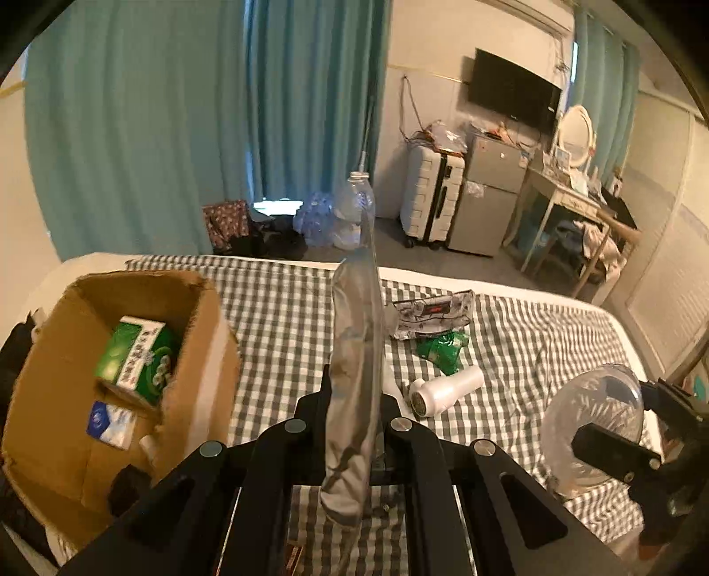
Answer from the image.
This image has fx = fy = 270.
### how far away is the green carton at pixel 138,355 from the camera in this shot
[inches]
Approximately 9 inches.

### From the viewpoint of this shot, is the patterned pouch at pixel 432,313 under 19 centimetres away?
Nope.

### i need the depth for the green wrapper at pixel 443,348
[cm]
Approximately 34 centimetres.

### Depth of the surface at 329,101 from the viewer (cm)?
Approximately 138 centimetres.

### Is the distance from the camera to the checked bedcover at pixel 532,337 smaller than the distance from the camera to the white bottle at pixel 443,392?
Nope.

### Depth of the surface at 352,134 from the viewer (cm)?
Approximately 153 centimetres.

